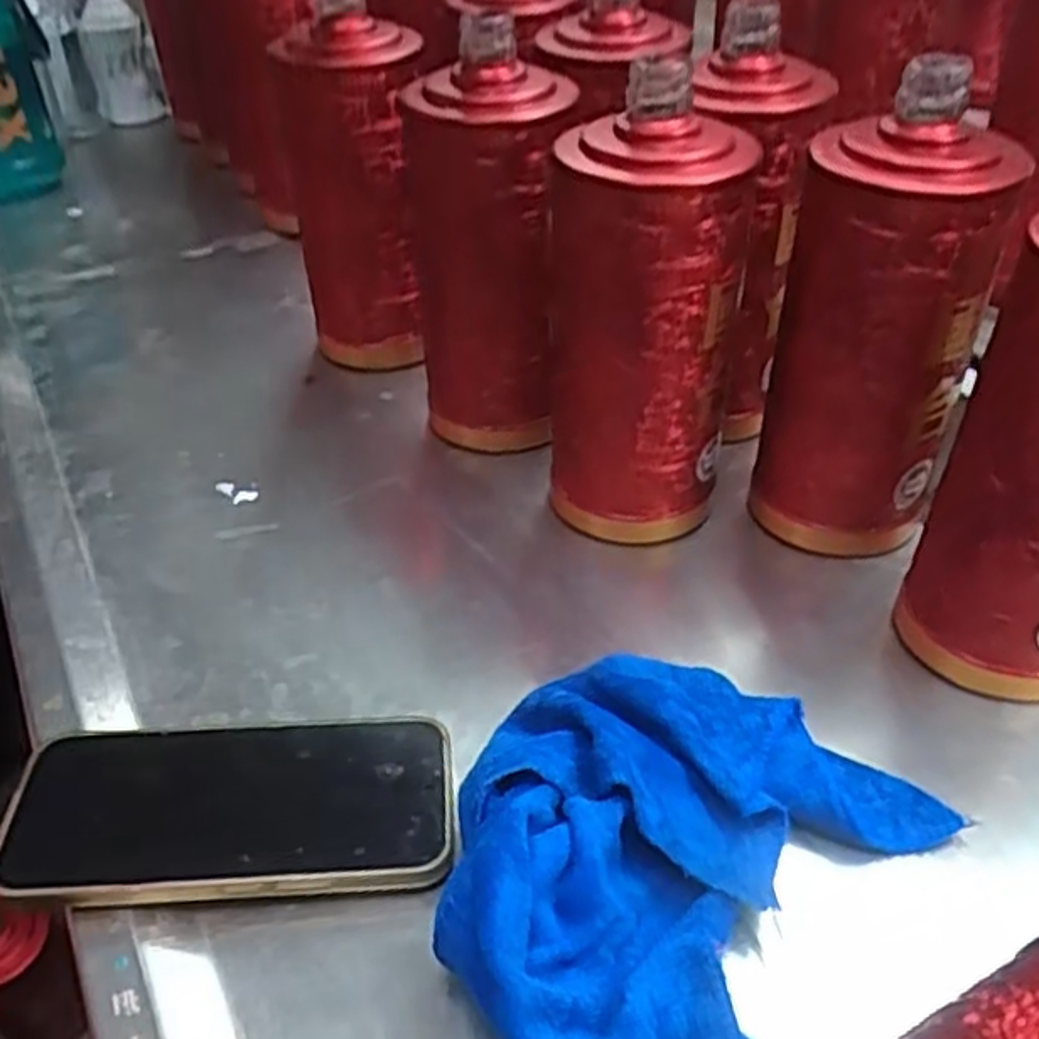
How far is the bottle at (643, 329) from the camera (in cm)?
45.9
